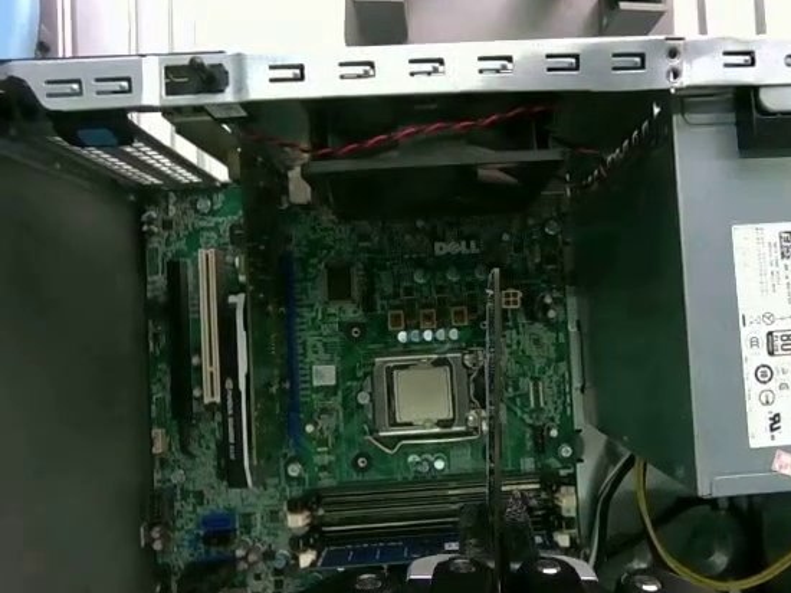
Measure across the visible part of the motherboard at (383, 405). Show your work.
Real size ≈ 24.5 cm
Endpoints: (151, 407), (574, 404)
Size in the image = √((574 - 151)² + (407 - 404)²) = 423 px
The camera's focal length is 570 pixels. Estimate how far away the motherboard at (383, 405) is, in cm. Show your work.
Distance from the camera = focal length · real size / size in the image = 570 · 24.5 / 423 = 33.0 cm
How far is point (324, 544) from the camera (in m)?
0.32
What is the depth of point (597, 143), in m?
0.25
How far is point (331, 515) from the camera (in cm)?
32.5
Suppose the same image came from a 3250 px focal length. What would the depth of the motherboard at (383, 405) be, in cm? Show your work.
Distance from the camera = focal length · real size / size in the image = 3250 · 24.5 / 423 = 188.2 cm
